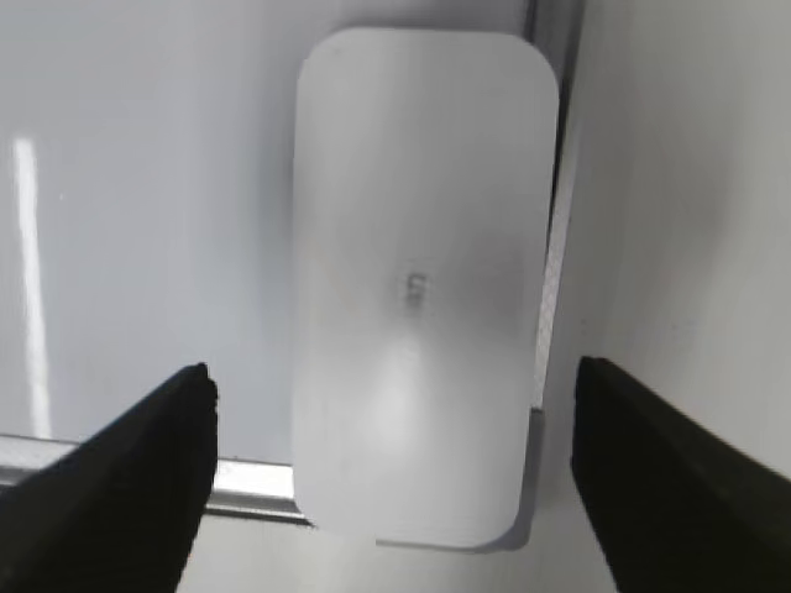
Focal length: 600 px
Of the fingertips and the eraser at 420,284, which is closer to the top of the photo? the eraser at 420,284
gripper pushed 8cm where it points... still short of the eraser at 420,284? no
